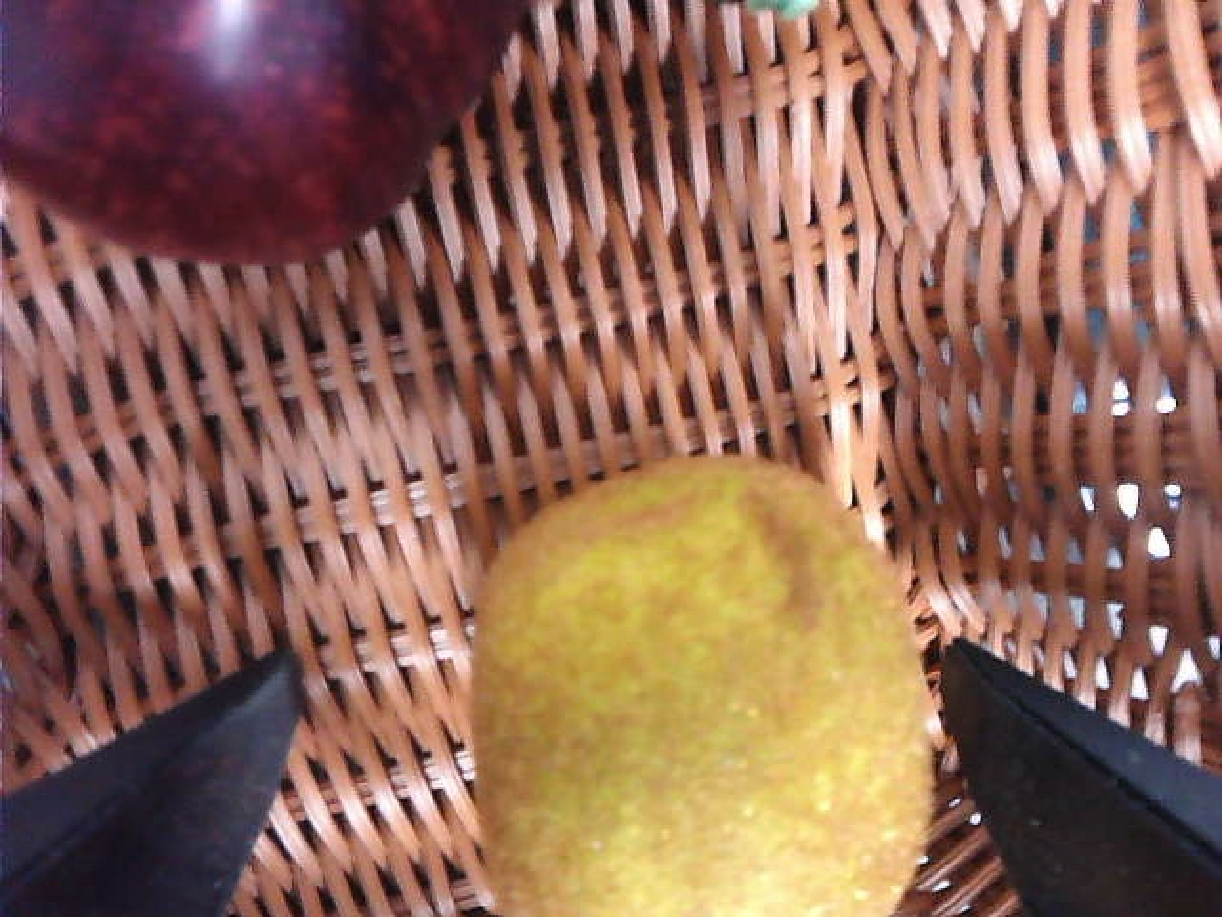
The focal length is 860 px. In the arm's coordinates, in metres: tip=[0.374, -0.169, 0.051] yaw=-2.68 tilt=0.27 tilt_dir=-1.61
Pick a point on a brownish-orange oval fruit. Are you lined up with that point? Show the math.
Brownish-orange oval fruit: pixel (701, 694)
Spot straight below the gripper: (632, 667)
Error right in the picture ≈ 0.003 m
Error up in the picture ≈ 0.009 m (measured in the arm's xy plane; from this camera angle, the point appears below the landing spot)
Picture right, in the arm's axes = (cos(yaw), sin(yaw)) = (cos(-2.68), sin(-2.68)) = (-0.895, -0.445)
Picture up, in the arm's axes = (-sin(yaw), cos(yaw)) = (0.445, -0.895)
Move = error right × picture right + error up × picture up = 0.003 × (-0.895, -0.445) + 0.009 × (0.445, -0.895) = (0.001, -0.009) m
New position = tip + move = (0.374, -0.169) + (0.001, -0.009) = (0.375, -0.178) m
Length of the move = √(0.001² + (-0.009)²) = 0.009 m
Lined up (within 0.02 m)? 0.009 < 0.02, so yes
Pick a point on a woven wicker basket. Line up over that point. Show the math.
Woven wicker basket: pixel (764, 308)
Spot straight below the gripper: (632, 667)
Error right in the picture ≈ 0.023 m
Error up in the picture ≈ 0.051 m
Picture right, in the arm's axes = (cos(yaw), sin(yaw)) = (cos(-2.68), sin(-2.68)) = (-0.895, -0.445)
Picture up, in the arm's axes = (-sin(yaw), cos(yaw)) = (0.445, -0.895)
Move = error right × picture right + error up × picture up = 0.023 × (-0.895, -0.445) + 0.051 × (0.445, -0.895) = (0.002, -0.056) m
New position = tip + move = (0.374, -0.169) + (0.002, -0.056) = (0.376, -0.225) m
Length of the move = √(0.002² + (-0.056)²) = 0.056 m
Lined up before the move (within 0.02 m)? 0.056 ≥ 0.02, so no
